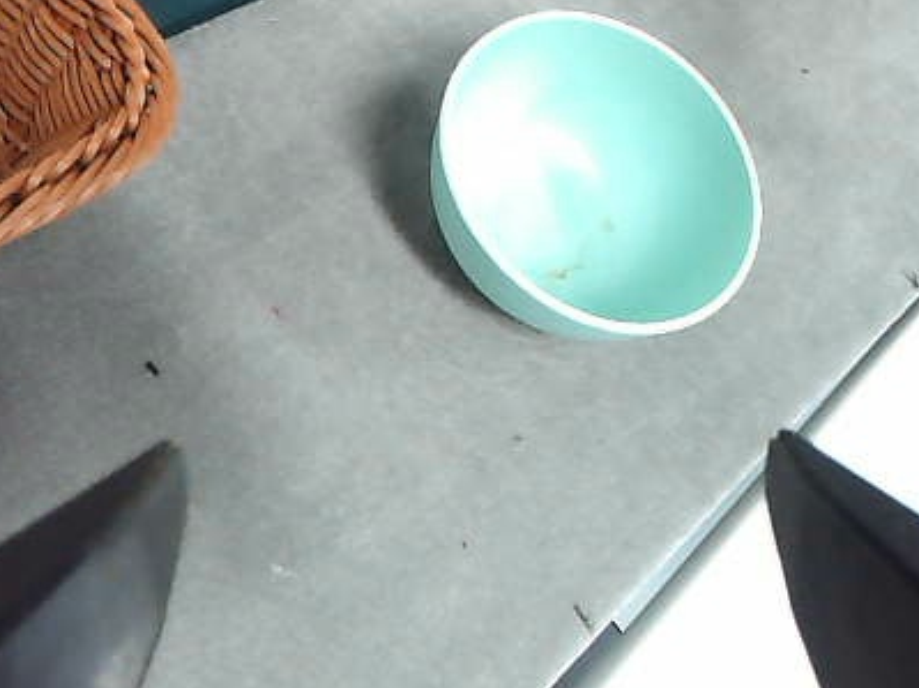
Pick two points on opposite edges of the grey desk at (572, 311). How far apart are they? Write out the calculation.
Real size ≈ 25.1 cm
Edges: (265, 0), (740, 481)
Apparent size = √((740 − 265)² + (481 − 0)²) = 676 px
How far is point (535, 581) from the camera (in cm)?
33.9
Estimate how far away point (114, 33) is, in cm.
29.5
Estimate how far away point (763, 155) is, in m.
0.456
